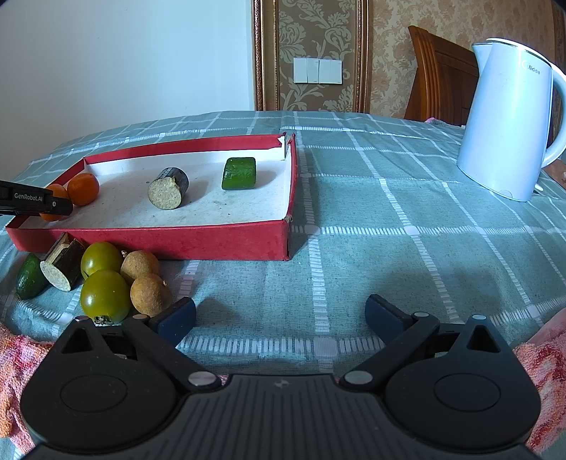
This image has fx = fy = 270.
From where the picture was taken, the red box seen at x=159, y=241 is about 6.8 inches away.
From where the picture was taken, the checked cloth seen at x=390, y=248 is about 7.8 inches away.
From where the picture was taken, the spot at x=227, y=318 is about 5.9 inches away.
From where the picture was taken, the spot at x=265, y=117 is about 21.3 inches away.
From where the picture was taken, the spot at x=274, y=23 is about 25.2 inches away.
From where the picture was taken, the spot at x=342, y=230 is about 8.6 inches away.
